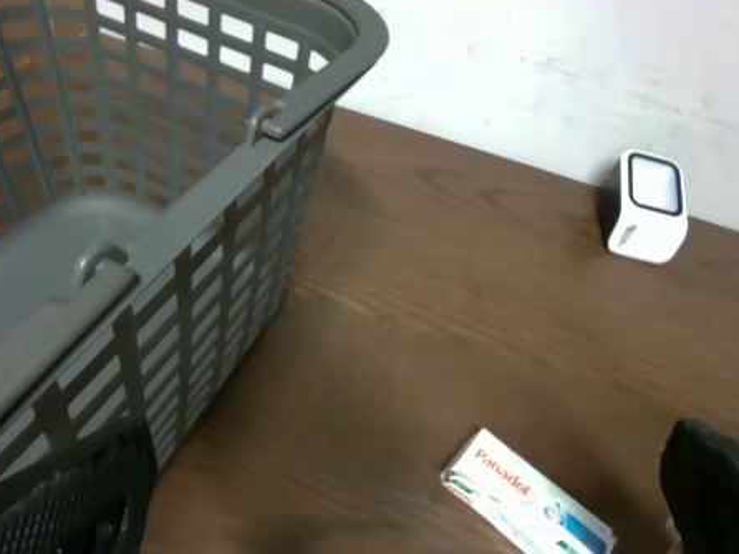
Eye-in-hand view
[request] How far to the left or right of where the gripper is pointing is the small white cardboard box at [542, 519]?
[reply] right: 10.1cm
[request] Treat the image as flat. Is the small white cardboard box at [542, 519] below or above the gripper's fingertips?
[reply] below
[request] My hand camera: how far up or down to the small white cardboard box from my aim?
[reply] down: 27.4cm
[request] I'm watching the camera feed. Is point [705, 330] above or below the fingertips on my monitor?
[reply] above
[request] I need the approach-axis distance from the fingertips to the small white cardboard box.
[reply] about 19.6cm
